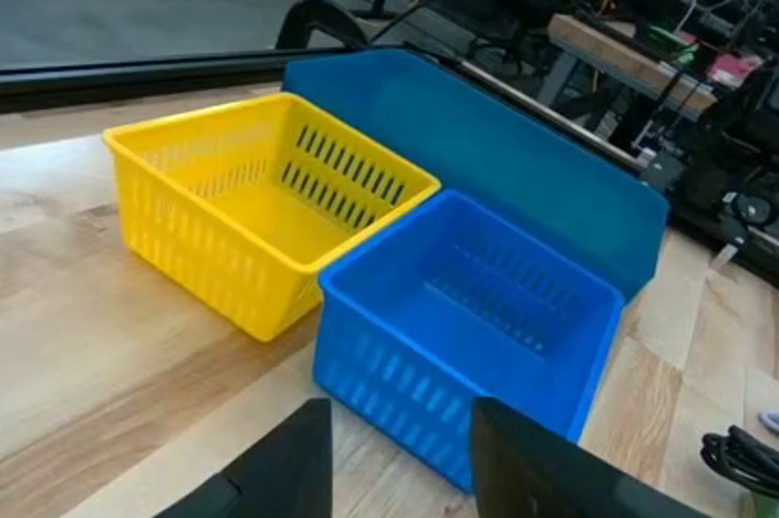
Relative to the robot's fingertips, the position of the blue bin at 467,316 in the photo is higher.
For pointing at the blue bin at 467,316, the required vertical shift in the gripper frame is down.
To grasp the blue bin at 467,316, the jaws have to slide right.
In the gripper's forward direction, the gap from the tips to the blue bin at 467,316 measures 240 millimeters.
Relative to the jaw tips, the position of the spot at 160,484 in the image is lower.
